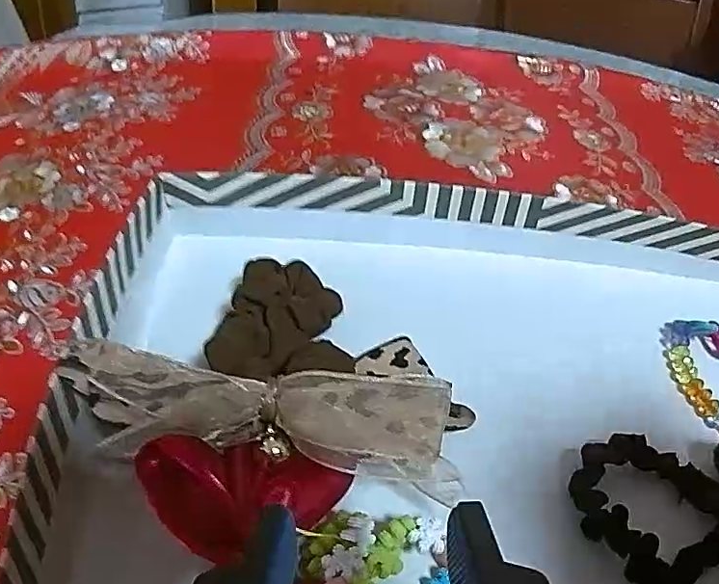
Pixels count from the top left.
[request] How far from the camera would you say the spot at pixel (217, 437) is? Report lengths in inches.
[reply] ~7.0in.
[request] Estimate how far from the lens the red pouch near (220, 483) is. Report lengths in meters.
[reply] ~0.153m.
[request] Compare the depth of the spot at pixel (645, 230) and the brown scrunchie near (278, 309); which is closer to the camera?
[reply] The brown scrunchie near (278, 309).
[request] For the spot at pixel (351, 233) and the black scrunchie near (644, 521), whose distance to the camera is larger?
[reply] The spot at pixel (351, 233).
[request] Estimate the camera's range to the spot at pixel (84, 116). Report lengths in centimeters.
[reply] ~38.8cm.
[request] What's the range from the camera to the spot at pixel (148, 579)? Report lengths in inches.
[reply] ~6.5in.
